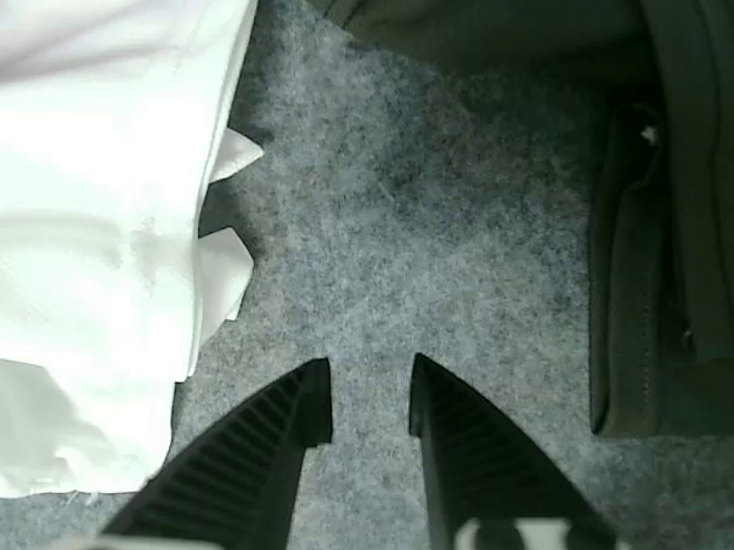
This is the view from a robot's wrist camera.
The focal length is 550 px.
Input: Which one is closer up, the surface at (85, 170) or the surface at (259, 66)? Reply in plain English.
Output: The surface at (85, 170), by the look of it.
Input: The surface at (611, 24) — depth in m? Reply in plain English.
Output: Depth: 0.153 metres.
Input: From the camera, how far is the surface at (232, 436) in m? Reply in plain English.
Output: I'd say 0.102 metres.
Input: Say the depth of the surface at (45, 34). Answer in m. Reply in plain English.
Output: The depth is 0.165 metres.
